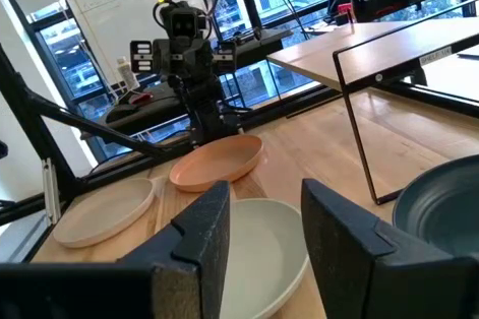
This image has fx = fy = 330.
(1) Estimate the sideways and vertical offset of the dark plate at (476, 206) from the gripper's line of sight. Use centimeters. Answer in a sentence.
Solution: The alignment correction needed for the dark plate at (476, 206) in the end effector's frame is 21.9 centimetres right and 11.6 centimetres down.
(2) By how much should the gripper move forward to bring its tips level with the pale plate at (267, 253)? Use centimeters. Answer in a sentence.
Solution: Looking down the gripper's axis, the fingertips are behind the pale plate at (267, 253) by 20.0 centimetres.
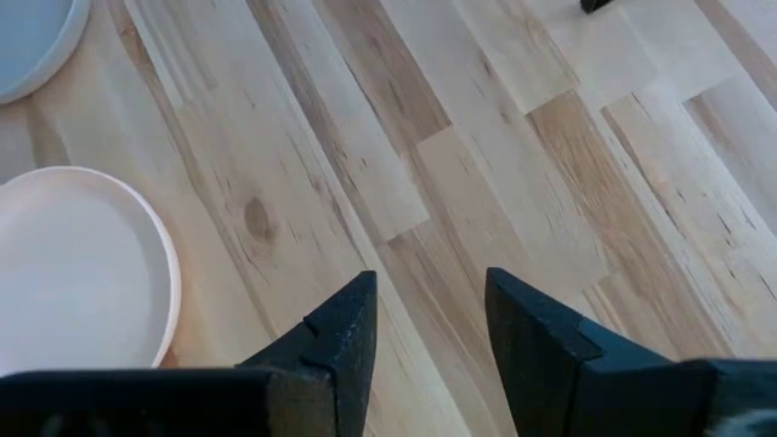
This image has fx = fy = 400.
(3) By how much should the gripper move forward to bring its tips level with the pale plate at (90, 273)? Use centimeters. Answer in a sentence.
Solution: Looking down the gripper's axis, the fingertips are behind the pale plate at (90, 273) by 16.3 centimetres.
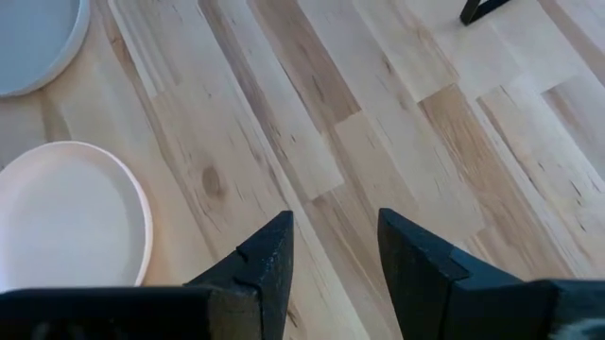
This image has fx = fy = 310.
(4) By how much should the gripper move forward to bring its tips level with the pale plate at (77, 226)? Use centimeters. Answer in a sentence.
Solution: Looking down the gripper's axis, the fingertips are behind the pale plate at (77, 226) by 16.5 centimetres.
